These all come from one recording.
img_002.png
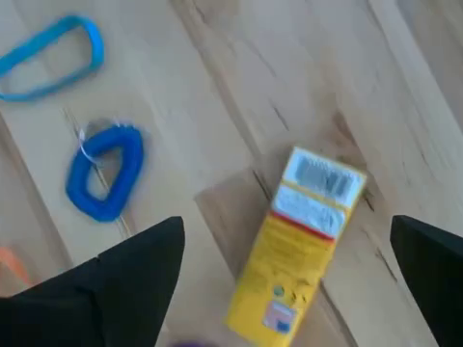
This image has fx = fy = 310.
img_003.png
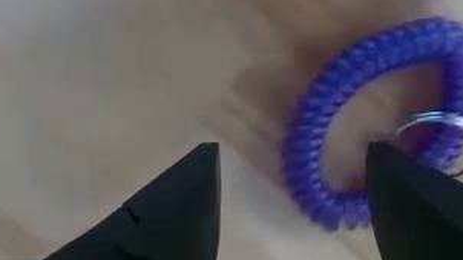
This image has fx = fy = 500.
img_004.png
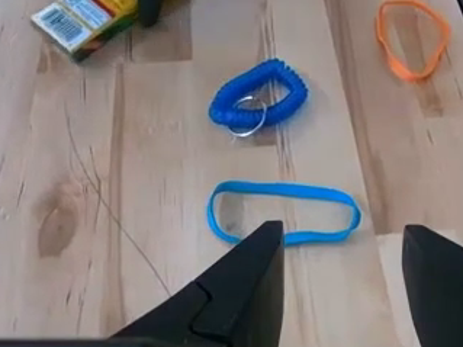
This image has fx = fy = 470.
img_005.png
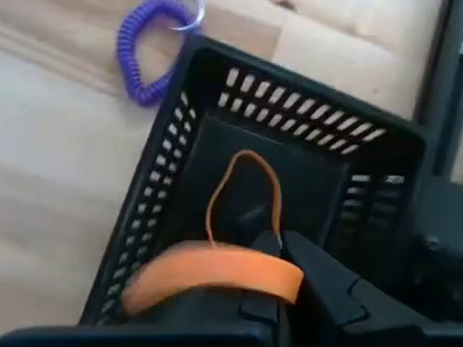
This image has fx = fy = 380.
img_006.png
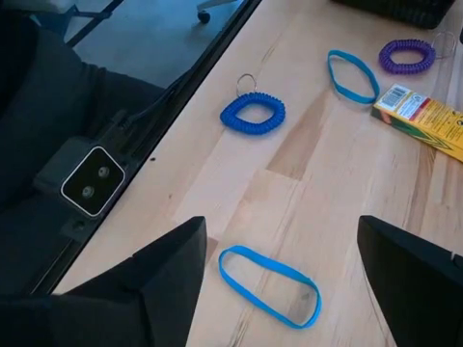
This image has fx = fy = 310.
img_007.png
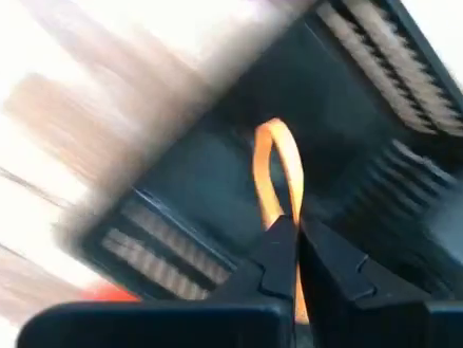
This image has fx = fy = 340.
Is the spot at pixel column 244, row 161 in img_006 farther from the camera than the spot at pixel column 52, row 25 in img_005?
yes
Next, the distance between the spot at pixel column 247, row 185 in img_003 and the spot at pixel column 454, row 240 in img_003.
0.073 m
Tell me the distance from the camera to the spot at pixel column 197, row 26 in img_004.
0.302 m
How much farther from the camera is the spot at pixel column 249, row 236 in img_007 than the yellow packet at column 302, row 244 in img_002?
0.064 m
